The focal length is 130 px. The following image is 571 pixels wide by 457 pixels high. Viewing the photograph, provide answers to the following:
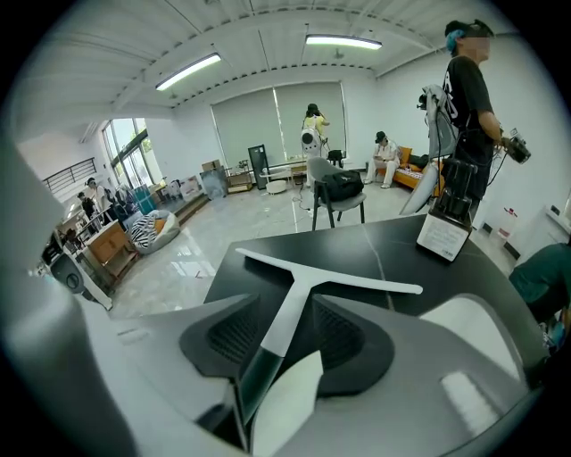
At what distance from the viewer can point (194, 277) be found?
1265 millimetres

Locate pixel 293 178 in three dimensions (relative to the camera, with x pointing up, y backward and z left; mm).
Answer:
(1232, -3296, -232)

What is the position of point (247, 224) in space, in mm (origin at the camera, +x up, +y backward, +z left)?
(47, -2013, 554)

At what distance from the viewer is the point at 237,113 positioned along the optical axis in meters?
2.959

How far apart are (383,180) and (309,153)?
1.958 m

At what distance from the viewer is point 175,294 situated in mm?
1089

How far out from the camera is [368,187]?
8.123 feet

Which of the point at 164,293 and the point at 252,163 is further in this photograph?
the point at 252,163

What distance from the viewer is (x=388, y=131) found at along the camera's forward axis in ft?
8.642

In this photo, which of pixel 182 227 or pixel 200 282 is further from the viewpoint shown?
pixel 182 227

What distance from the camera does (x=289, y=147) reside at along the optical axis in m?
3.532

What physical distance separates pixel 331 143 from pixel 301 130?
942 millimetres

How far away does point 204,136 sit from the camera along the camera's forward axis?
124.77 inches

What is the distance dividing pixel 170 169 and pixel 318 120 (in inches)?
186.37

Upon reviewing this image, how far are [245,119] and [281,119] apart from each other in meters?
0.985

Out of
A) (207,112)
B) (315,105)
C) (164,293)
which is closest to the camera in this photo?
(164,293)

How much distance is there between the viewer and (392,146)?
6.583 feet

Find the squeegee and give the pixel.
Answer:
[294, 299]
